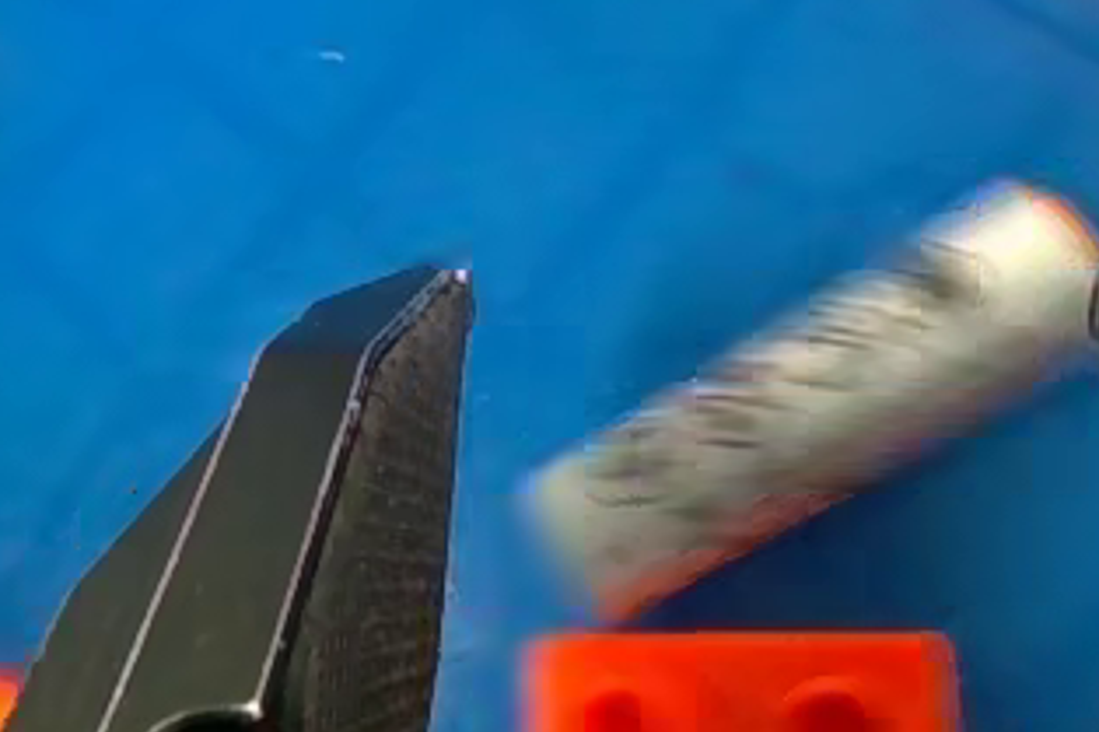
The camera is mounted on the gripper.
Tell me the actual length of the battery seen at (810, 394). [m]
around 0.053 meters
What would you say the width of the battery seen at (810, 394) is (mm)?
around 15 millimeters
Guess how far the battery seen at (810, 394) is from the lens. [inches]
around 4.5 inches
